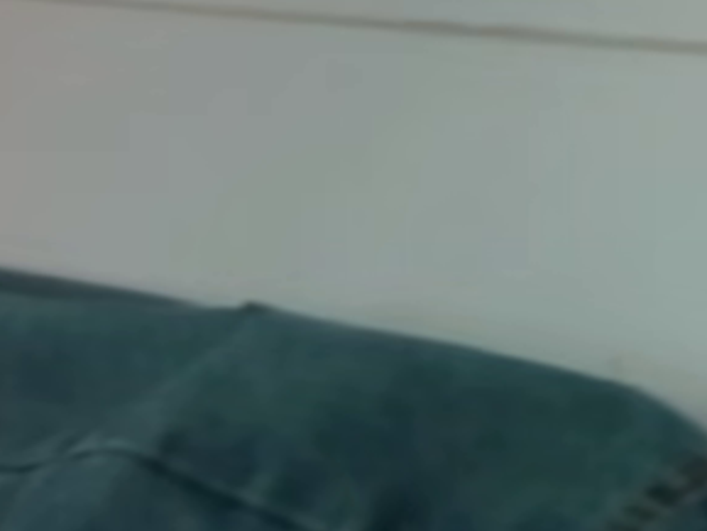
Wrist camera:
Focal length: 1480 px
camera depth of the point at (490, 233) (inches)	15.2
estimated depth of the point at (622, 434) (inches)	12.4
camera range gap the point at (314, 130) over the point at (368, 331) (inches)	2.8
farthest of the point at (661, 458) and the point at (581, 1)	point at (581, 1)
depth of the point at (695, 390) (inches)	12.9
